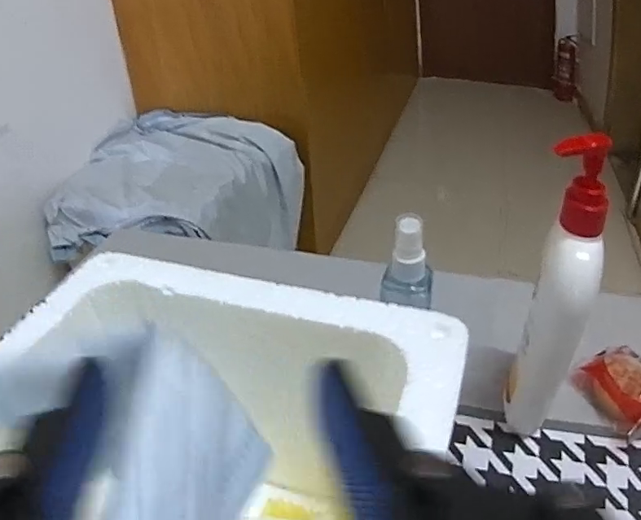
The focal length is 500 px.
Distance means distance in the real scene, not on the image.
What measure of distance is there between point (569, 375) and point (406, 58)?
295.5cm

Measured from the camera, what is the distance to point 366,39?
1974 millimetres

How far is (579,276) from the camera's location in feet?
0.823

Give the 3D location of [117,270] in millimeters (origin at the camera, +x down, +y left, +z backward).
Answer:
(5, 95, -223)

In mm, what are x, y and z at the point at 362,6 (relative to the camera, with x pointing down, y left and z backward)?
(-1020, -214, -1856)

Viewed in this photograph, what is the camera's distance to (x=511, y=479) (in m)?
0.292

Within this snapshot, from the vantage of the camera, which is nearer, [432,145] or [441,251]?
[441,251]

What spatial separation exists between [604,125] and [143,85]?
2.370m

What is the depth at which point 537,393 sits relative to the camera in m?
0.294

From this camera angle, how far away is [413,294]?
333 mm

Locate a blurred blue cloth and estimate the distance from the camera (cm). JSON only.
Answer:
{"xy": [163, 501], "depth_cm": 11.1}

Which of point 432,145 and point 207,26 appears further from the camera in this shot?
point 432,145

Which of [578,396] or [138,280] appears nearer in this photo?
[138,280]

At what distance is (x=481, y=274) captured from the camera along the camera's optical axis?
1.675 meters

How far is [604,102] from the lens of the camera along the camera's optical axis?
238.4 cm

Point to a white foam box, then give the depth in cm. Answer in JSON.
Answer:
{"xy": [423, 338], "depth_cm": 18.1}

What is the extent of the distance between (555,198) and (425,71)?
192.7cm

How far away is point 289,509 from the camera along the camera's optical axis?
0.258 meters

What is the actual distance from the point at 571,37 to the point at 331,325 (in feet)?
12.257
